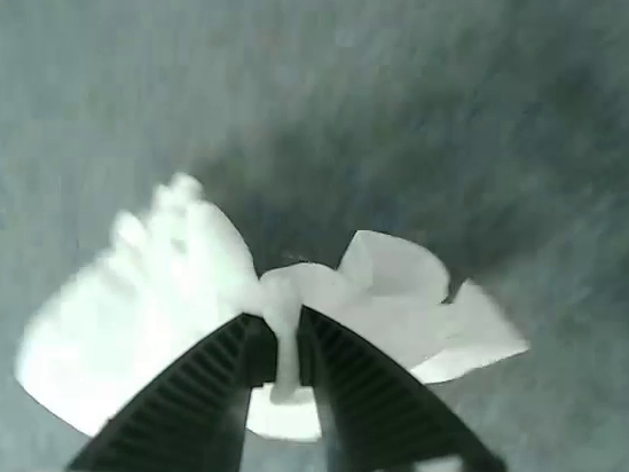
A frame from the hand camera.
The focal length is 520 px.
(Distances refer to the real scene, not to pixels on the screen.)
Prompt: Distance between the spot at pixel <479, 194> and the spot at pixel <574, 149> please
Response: about 0.048 m

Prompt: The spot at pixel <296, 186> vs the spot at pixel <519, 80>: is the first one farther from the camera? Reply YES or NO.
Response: YES

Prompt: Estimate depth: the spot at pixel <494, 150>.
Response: about 0.260 m

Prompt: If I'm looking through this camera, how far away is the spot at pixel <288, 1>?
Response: about 0.304 m

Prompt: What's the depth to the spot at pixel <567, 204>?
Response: about 0.247 m

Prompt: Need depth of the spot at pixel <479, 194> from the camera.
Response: about 0.261 m

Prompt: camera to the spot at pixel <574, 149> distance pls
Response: about 0.247 m

